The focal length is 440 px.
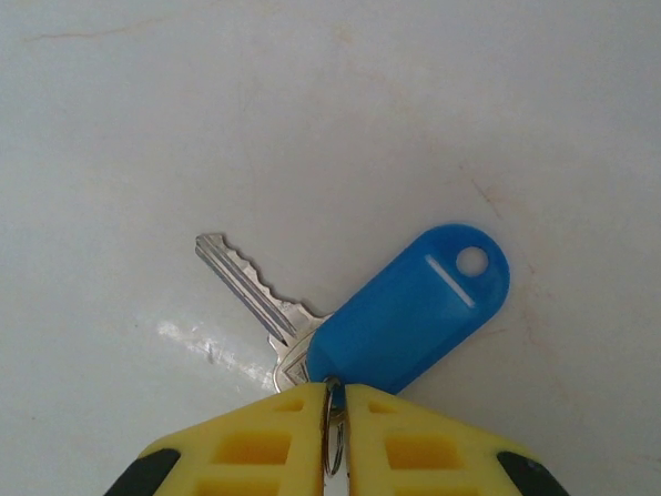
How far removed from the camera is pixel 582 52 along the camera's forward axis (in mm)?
82

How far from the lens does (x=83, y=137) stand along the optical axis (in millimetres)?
108

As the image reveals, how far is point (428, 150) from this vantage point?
3.54 inches

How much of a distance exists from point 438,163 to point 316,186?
26mm

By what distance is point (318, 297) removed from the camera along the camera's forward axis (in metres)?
0.099

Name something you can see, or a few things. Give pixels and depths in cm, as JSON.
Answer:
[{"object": "flat silver key", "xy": [250, 294], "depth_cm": 10.2}]

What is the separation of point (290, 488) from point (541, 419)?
60mm

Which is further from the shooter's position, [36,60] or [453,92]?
[36,60]

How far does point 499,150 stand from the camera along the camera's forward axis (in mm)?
87

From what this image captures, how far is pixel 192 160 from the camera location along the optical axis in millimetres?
102

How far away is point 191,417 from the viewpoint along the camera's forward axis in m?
0.109

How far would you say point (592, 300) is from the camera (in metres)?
0.086

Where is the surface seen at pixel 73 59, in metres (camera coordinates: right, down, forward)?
(-0.063, -0.046, 0.106)

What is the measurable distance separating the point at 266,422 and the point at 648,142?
0.283 ft

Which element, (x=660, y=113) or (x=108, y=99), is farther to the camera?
(x=108, y=99)

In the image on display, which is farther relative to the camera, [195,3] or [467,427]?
[195,3]

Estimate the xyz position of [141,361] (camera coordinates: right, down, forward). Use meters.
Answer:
(-0.048, 0.029, 0.110)

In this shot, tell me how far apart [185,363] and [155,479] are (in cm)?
5.1
